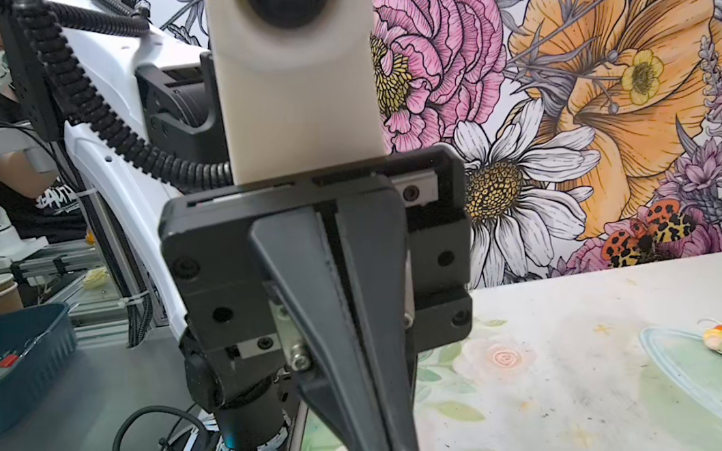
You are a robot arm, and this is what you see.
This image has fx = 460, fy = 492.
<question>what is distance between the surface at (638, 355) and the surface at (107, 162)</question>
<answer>22.2 inches</answer>
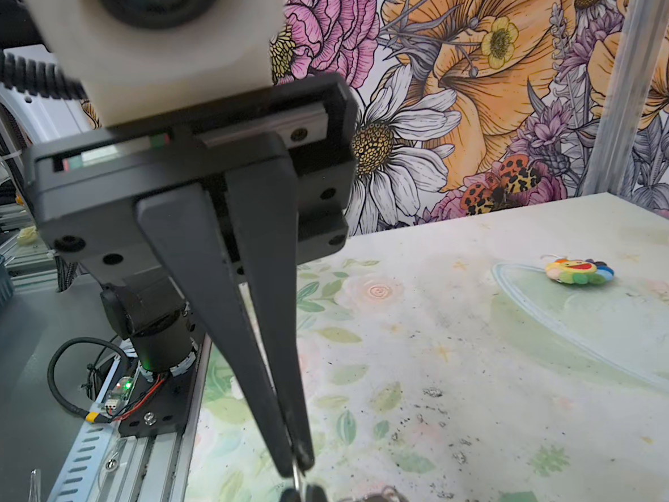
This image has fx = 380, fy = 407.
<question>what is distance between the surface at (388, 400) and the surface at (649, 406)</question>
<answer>9.0 inches</answer>
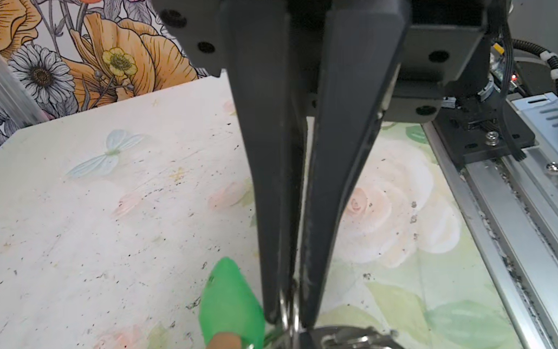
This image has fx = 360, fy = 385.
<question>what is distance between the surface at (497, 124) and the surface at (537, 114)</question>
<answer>1.8 inches</answer>
